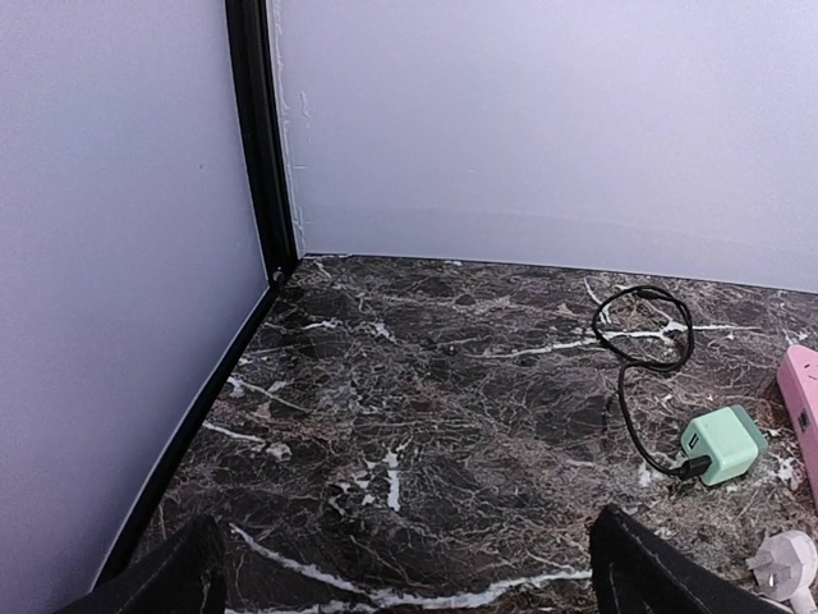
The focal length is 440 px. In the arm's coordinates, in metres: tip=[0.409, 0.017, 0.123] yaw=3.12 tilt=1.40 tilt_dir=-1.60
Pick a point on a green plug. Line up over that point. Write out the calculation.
Green plug: pixel (725, 435)
Going straight down, the gripper lands: below the image
Error right in the image ≈ 0.189 m
Error up in the image ≈ 0.079 m
Image right, in the arm's axes = (cos(yaw), sin(yaw)) = (cos(3.12), sin(3.12)) = (-1.000, 0.022)
Image up, in the arm's axes = (-sin(yaw), cos(yaw)) = (-0.022, -1.000)
Move = error right * image right + error up * image up = 0.189 * (-1.000, 0.022) + 0.079 * (-0.022, -1.000) = (-0.191, -0.075) m
Goal = tip + move = (0.409, 0.017) + (-0.191, -0.075) = (0.218, -0.058) m
Length of the move = sqrt((-0.191)^2 + (-0.075)^2) = 0.205 m
Lined up before the move (within 0.02 m)? 0.205 >= 0.02, so no
